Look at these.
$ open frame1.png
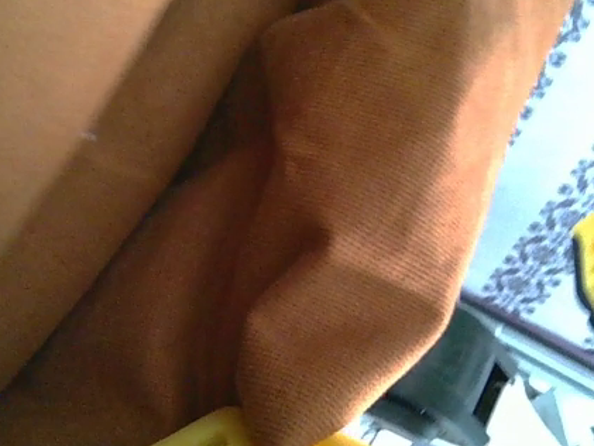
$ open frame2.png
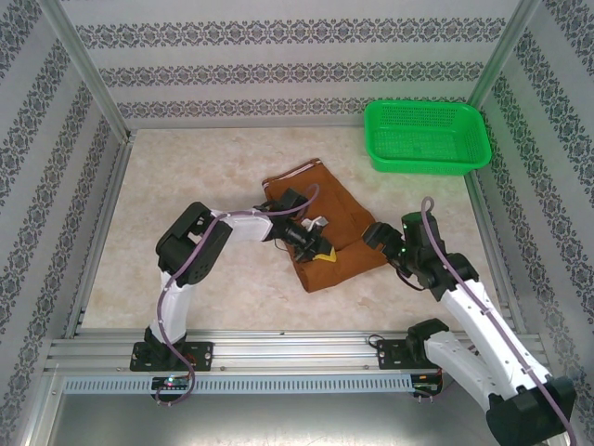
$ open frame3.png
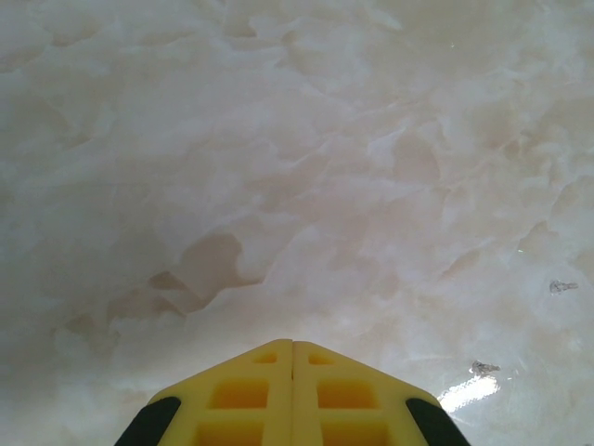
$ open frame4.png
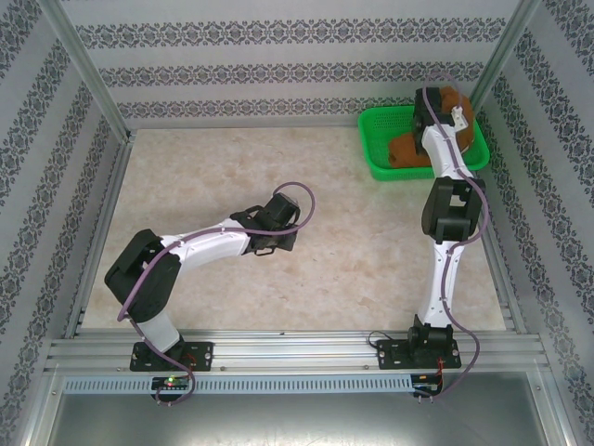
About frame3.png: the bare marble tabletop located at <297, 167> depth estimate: 0.161 m
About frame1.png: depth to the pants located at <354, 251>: 0.084 m
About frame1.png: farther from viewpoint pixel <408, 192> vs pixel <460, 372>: Pixel <460, 372>
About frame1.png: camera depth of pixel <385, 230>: 0.086 m
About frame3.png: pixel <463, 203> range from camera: 0.167 m
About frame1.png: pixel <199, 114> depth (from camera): 0.126 m
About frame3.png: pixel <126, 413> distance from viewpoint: 0.143 m
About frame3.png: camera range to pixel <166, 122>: 0.157 m
